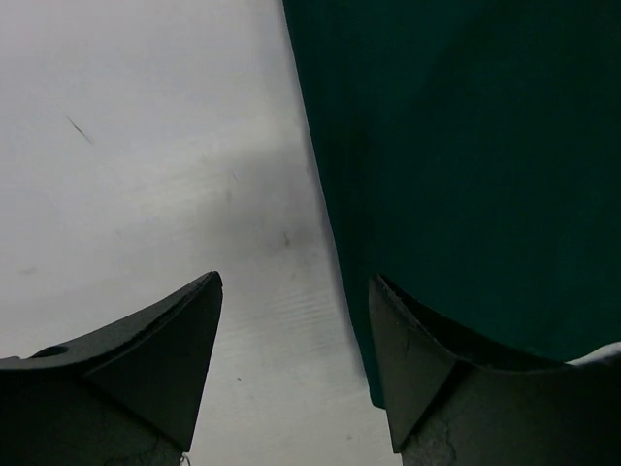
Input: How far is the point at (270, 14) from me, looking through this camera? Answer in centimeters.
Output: The depth is 23.1 centimeters.
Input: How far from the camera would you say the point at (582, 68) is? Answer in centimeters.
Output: About 24.5 centimeters from the camera.
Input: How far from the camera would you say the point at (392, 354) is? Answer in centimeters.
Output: It's about 10.9 centimeters away.
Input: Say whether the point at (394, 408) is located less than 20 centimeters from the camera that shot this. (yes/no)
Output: Yes
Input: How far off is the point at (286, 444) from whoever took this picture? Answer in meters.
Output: 0.264 meters.
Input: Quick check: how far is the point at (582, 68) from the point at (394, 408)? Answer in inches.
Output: roughly 10.3 inches
